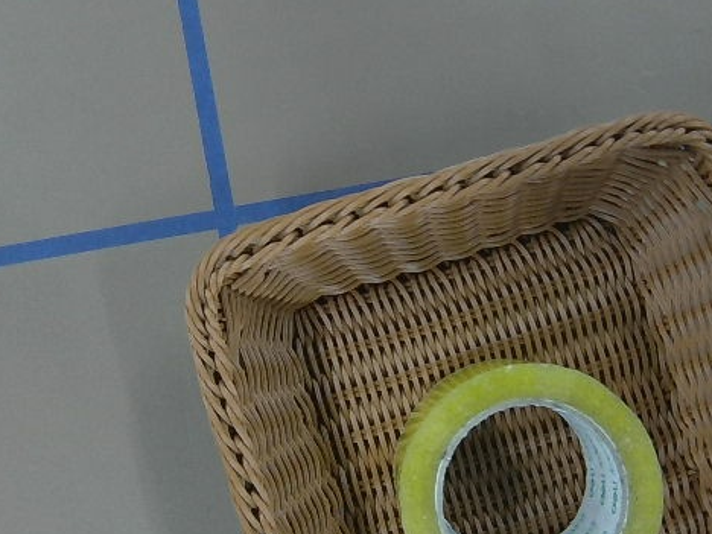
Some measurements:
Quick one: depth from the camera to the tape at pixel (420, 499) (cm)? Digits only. 29.2
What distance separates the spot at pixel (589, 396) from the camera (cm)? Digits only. 29.3
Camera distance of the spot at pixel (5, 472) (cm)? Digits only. 35.9
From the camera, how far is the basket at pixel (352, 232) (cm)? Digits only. 30.2
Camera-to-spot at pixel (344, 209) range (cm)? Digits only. 29.9
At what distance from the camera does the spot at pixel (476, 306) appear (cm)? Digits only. 34.8
